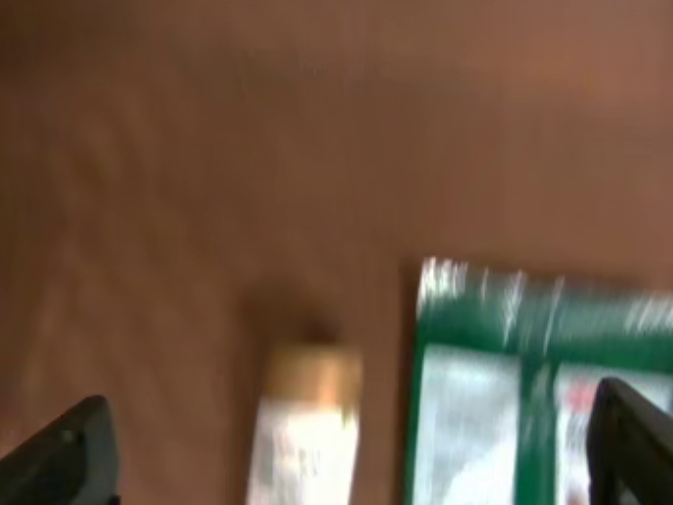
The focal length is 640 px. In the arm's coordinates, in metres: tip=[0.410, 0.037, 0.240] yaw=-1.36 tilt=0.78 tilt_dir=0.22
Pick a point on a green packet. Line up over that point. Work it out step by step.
Green packet: pixel (520, 340)
Where the gripper would land: (338, 419)
Gap right in the image ≈ 0.097 m
Gap up in the image ≈ 0.041 m
Image right, in the arm's axes = (cos(yaw), sin(yaw)) = (cos(-1.36), sin(-1.36)) = (0.209, -0.978)
Image up, in the arm's axes = (-sin(yaw), cos(yaw)) = (0.978, 0.209)
Move = gap right × image right + gap up × image up = 0.097 × (0.209, -0.978) + 0.041 × (0.978, 0.209) = (0.060, -0.086) m
Target = tip + move = (0.410, 0.037) + (0.060, -0.086) = (0.470, -0.049) m
Length of the move = √(0.060² + (-0.086)²) = 0.105 m
Lined up to begin with (within 0.02 m)? 0.105 ≥ 0.02, so no
